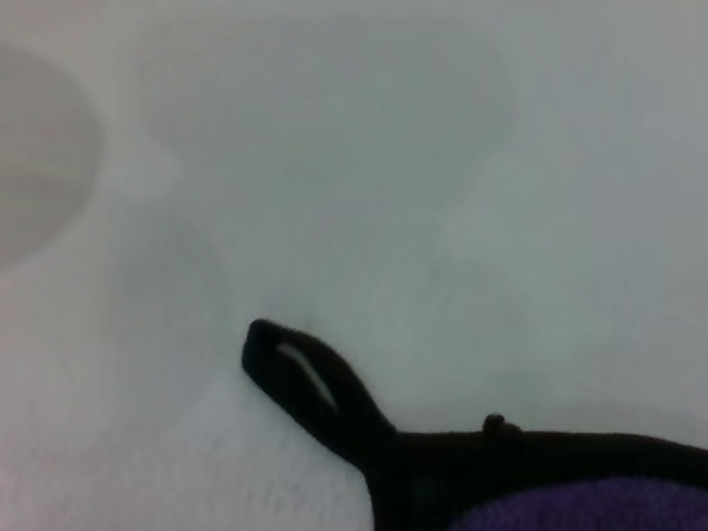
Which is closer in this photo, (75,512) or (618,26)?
(75,512)

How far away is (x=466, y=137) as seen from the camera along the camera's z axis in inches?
10.88

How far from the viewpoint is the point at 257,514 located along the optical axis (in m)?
0.222

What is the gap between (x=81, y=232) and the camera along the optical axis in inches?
9.92

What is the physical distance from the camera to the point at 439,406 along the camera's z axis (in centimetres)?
23.8

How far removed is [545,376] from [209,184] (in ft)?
0.337

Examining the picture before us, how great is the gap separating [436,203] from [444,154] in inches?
0.66

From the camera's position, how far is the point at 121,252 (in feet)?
0.821

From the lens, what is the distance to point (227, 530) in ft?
0.723

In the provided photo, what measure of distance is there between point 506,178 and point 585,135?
0.030 meters

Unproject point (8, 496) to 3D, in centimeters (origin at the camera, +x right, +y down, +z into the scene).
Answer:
(-7.8, 5.2, 22.1)

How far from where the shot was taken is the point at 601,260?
26.1 centimetres

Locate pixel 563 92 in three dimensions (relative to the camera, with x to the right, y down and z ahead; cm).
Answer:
(6.3, -5.2, 28.7)

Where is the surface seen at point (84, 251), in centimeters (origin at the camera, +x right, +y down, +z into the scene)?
(-6.9, -0.4, 25.0)

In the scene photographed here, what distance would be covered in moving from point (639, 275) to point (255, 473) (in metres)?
0.116

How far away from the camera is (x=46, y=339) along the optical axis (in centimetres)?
23.8

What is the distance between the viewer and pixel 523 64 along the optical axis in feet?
0.953

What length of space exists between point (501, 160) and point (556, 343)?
5.8 centimetres

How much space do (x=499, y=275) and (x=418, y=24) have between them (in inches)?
3.41
